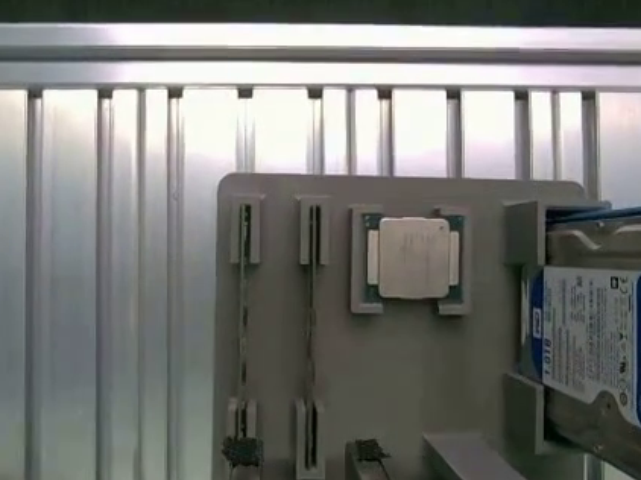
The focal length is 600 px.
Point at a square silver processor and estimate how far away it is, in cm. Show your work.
Pixel: (413, 243)
Endpoints: (413, 217), (413, 298)
Size in the image = 298 - 217 = 81 px
Actual size: about 4.3 cm
Depth = focal length * actual size / size in the image = 600 * 4.3 / 81 = 31.9 cm
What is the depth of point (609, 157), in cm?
34.3
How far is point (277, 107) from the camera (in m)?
0.340
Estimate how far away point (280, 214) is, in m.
0.331
